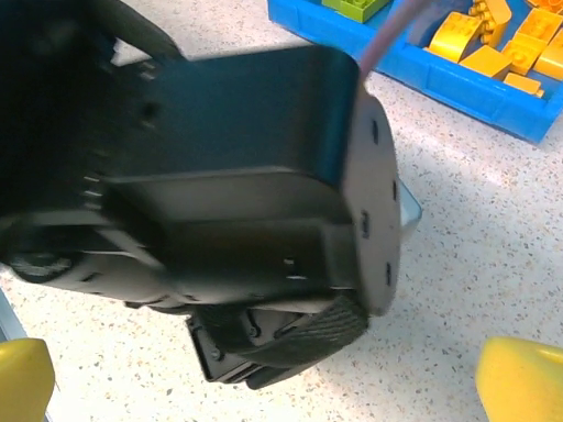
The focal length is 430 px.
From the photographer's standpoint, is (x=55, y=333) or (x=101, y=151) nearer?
(x=101, y=151)

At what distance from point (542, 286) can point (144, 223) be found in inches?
13.14

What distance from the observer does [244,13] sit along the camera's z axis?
533mm

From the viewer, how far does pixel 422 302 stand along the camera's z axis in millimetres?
336

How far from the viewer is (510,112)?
36.8 centimetres

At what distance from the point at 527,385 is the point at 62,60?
0.434 feet

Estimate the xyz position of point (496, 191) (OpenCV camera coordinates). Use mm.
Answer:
(185, -17, 381)

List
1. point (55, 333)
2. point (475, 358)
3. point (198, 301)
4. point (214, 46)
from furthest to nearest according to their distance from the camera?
point (214, 46) → point (55, 333) → point (475, 358) → point (198, 301)

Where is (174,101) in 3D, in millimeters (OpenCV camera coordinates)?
(-25, -25, 97)

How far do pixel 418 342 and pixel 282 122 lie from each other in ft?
0.926

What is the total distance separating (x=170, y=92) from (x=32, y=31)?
0.130 feet

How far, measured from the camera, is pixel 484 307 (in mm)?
331

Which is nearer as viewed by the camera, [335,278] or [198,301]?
[335,278]

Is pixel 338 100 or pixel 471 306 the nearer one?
pixel 338 100

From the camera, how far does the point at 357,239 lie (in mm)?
87

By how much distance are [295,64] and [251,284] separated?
2.03 inches

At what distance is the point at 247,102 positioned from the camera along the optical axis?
0.088 m

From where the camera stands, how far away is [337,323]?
10.4 centimetres

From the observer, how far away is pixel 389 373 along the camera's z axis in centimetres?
31.1

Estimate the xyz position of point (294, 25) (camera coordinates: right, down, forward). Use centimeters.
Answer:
(1.4, -20.5, 47.1)

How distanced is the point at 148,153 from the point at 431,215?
1.057 feet

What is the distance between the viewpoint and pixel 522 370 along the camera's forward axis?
82 mm

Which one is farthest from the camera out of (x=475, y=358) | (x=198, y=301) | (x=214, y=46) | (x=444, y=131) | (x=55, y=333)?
(x=214, y=46)
